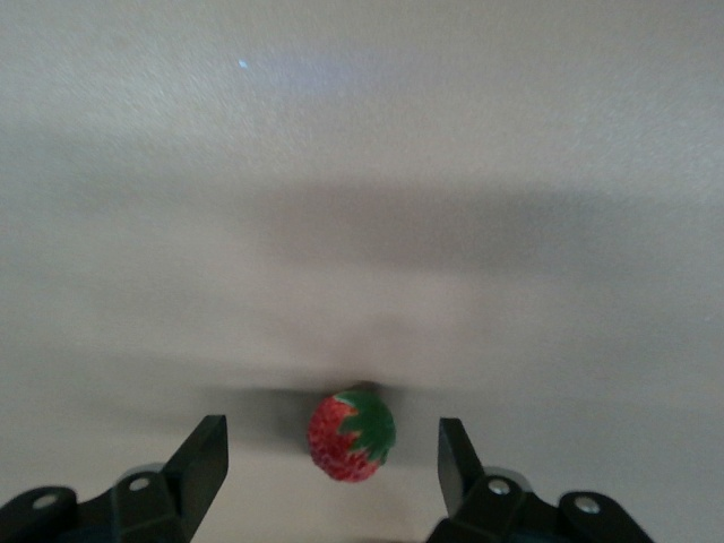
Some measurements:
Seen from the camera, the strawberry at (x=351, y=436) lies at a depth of 14.9 centimetres.
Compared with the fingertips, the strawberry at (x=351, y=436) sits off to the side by 0.6 centimetres right.
